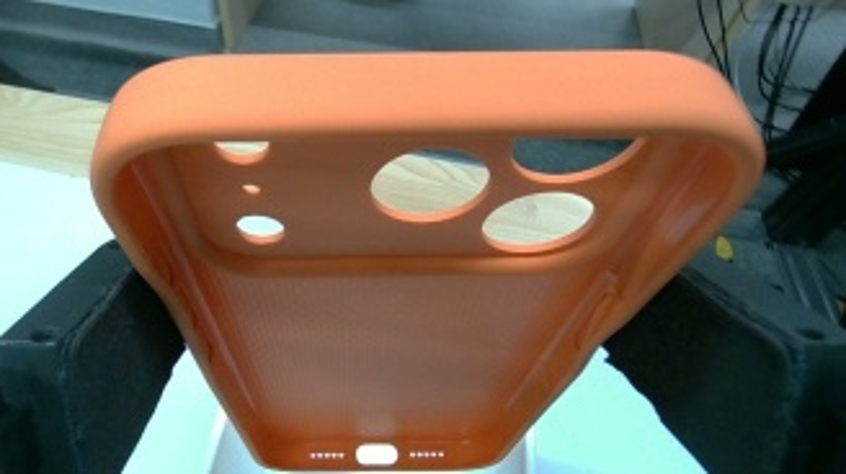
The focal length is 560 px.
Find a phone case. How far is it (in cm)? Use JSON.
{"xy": [406, 300], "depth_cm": 9.0}
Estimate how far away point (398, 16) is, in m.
1.64
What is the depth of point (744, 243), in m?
1.16
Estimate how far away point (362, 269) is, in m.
0.08
